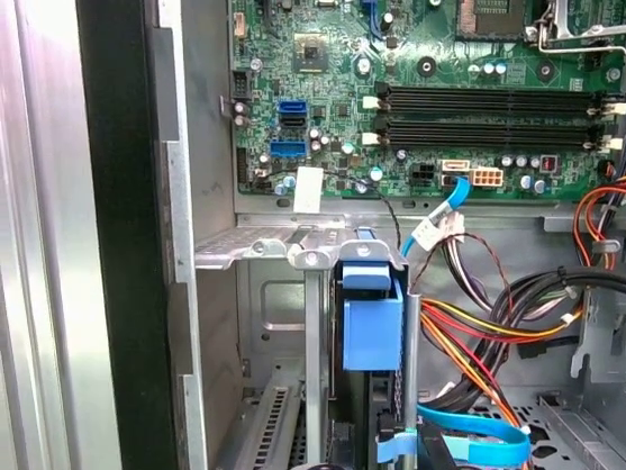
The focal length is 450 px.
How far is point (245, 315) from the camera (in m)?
0.314
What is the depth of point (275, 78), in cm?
27.1
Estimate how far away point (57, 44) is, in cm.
28.2
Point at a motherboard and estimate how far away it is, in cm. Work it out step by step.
Position in the image: (402, 96)
Edge pixels: (233, 98), (623, 98)
Apparent span = 623 − 233 = 390 px
Actual span ≈ 23.6 cm
Depth = focal length × actual span ÷ apparent span = 450 × 23.6 ÷ 390 = 27.2 cm
